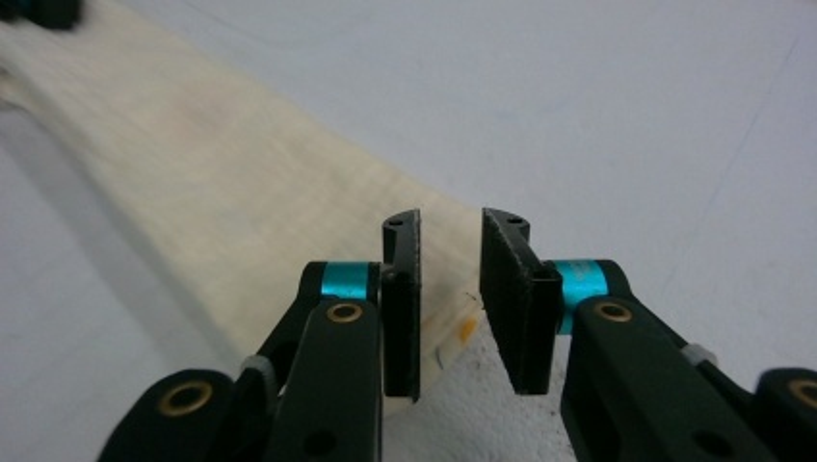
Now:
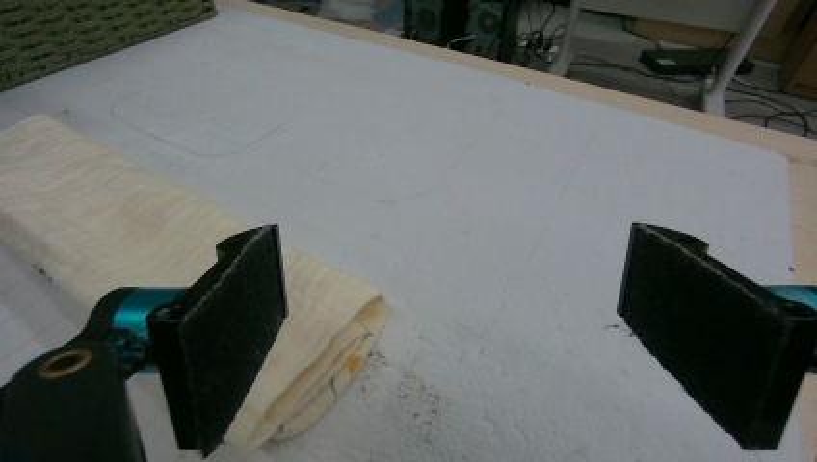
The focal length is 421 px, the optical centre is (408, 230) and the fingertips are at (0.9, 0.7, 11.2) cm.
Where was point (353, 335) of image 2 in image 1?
[470, 293]
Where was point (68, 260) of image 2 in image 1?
[111, 157]
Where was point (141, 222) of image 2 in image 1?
[197, 117]
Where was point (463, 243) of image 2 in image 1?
[611, 179]
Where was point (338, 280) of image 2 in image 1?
[451, 213]
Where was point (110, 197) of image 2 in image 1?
[163, 85]
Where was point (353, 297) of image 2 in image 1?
[474, 241]
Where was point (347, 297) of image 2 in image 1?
[467, 240]
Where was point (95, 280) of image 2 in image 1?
[140, 183]
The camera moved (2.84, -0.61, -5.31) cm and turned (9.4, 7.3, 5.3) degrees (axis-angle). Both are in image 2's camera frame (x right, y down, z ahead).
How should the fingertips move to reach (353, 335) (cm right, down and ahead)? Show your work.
Match in image 1: (470, 293)
Lens distortion: small
Corrected for the turn = (470, 293) rotated by (-9.4, -7.3, -5.3) degrees = (426, 361)
Disparity in x = 426 - 353 = 73 px
Pixels from centre = 426 - 408 = 18 px
Depth = (focal length * move right - pixels from centre * move ahead) / disparity = (421 * 2.84 - 18 * (-5.31)) / 73 = (1195.64 - (-95.58)) / 73 = 1291.22 / 73 = 17.7 cm
Right of the camera = (x - centre x) * depth / focal length = (353 - 408) * 17.7 / 421 = -2.3 cm
Down from the camera = (y - centre y) * depth / focal length = (335 - 230) * 17.7 / 421 = 4.4 cm
Offset = (right, down, depth) - fingertips = (-2.3, 4.4, 17.7) - (0.9, 0.7, 11.2) = (-3.2, 3.7, 6.5) cm
Between the fingers? no
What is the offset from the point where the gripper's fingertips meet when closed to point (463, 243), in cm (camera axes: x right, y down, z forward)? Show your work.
Match in image 1: (611, 179)
Lens distortion: small
Corrected for the turn = (611, 179) rotated by (-9.4, -7.3, -5.3) degrees = (545, 234)
Disparity in x = 545 - 463 = 82 px
Pixels from centre = 545 - 408 = 137 px
Depth = (focal length * move right - pixels from centre * move ahead) / disparity = (421 * 2.84 - 137 * (-5.31)) / 82 = (1195.64 - (-727.47)) / 82 = 1923.11 / 82 = 23.5 cm
Right of the camera = (x - centre x) * depth / focal length = (463 - 408) * 23.5 / 421 = 3.1 cm
Down from the camera = (y - centre y) * depth / focal length = (243 - 230) * 23.5 / 421 = 0.7 cm
Offset = (right, down, depth) - fingertips = (3.1, 0.7, 23.5) - (0.9, 0.7, 11.2) = (2.2, 0.0, 12.3) cm
Between the fingers? no
